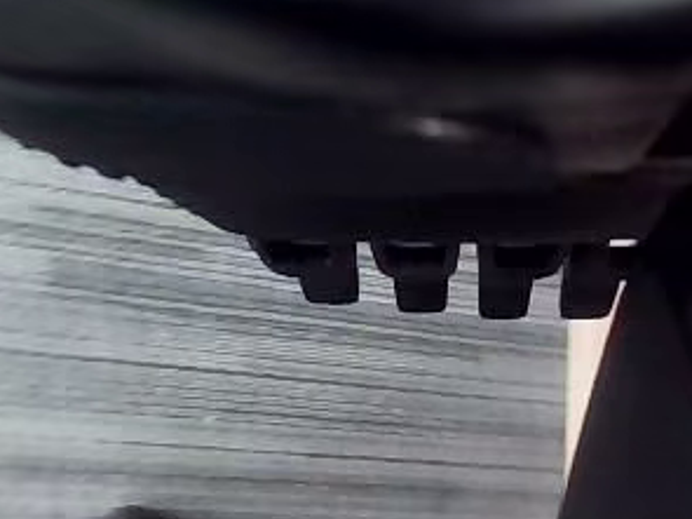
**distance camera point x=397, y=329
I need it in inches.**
24.3 inches.

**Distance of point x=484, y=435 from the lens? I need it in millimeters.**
594 millimeters.

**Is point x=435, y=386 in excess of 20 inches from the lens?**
Yes.

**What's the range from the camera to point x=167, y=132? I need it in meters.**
0.058 meters.

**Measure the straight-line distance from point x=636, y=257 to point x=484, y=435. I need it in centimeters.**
56.1 centimeters.

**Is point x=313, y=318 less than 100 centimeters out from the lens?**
Yes.

